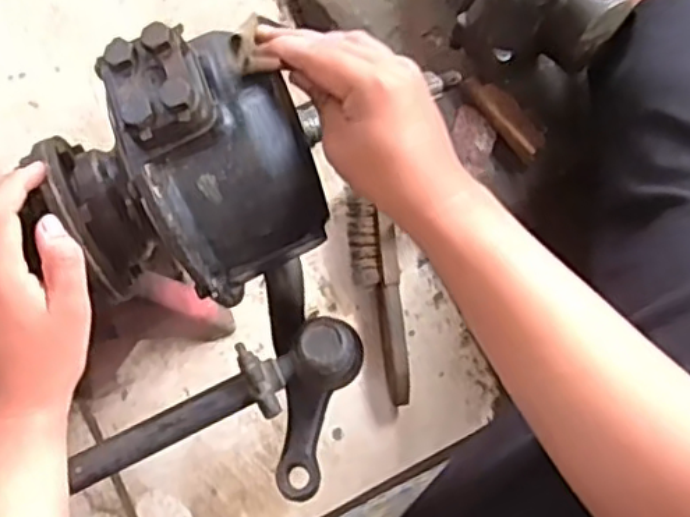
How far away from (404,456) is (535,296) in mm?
399

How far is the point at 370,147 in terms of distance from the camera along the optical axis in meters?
0.47

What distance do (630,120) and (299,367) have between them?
1.297 feet

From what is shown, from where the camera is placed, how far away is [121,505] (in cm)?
81.2

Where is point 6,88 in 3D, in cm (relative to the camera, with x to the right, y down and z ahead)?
(-38.4, -19.4, 86.2)

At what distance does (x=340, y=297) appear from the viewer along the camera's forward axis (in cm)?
84.5

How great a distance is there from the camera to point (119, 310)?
70.9 cm

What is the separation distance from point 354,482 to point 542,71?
48.7 cm

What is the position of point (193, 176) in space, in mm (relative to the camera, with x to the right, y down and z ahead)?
(-95, -52, 479)

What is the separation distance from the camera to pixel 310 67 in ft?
1.54

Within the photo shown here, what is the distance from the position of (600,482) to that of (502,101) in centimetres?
48.3

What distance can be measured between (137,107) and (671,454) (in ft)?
1.17

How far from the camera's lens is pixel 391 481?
818 mm

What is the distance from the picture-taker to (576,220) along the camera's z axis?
83.3 centimetres

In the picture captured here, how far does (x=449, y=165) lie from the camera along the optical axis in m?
0.49

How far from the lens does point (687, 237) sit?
584 mm

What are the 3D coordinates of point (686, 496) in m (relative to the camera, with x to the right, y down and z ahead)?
(0.183, 0.126, 0.432)
